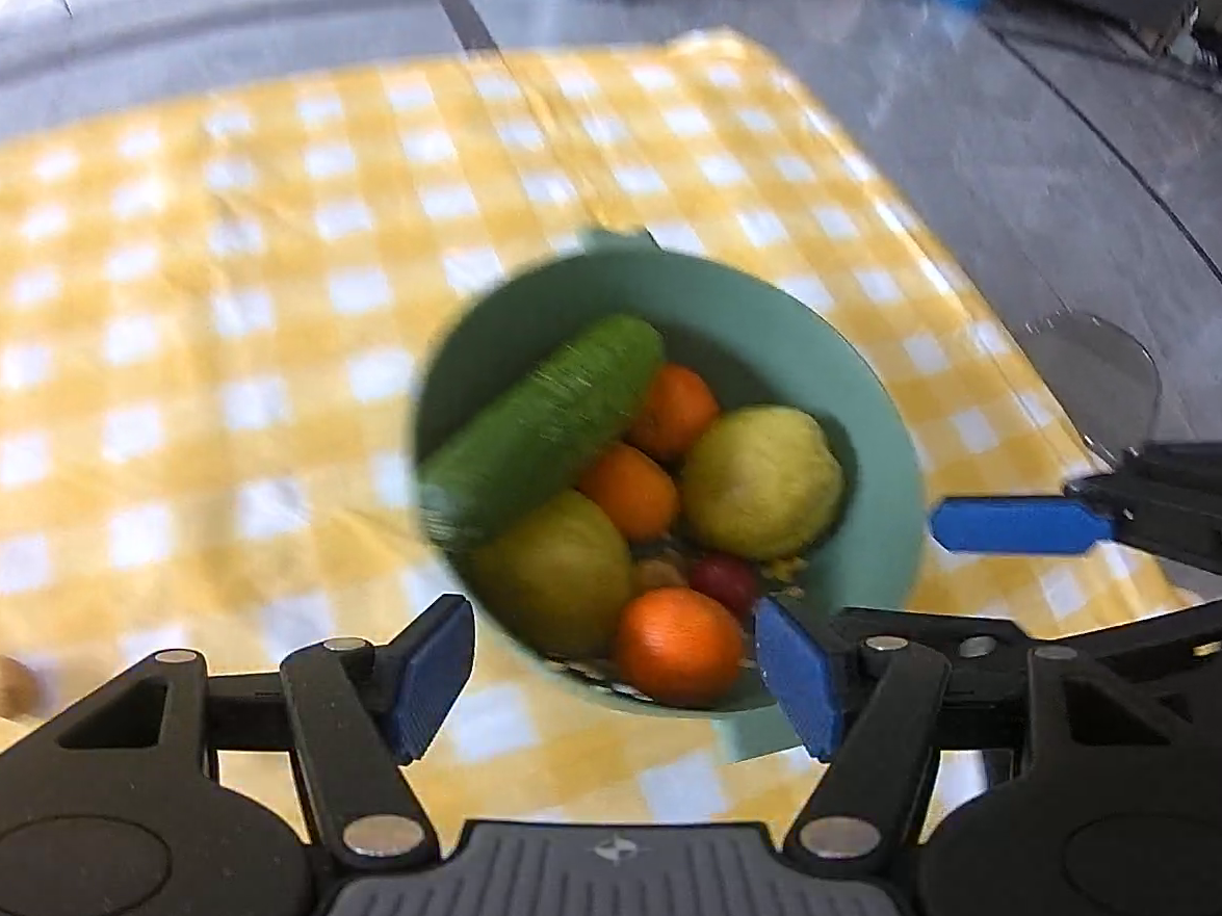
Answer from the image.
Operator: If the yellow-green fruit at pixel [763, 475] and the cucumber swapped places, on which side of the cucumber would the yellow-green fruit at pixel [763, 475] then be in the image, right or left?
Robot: left
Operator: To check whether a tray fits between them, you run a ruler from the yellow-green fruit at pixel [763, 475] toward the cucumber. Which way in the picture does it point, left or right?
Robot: left
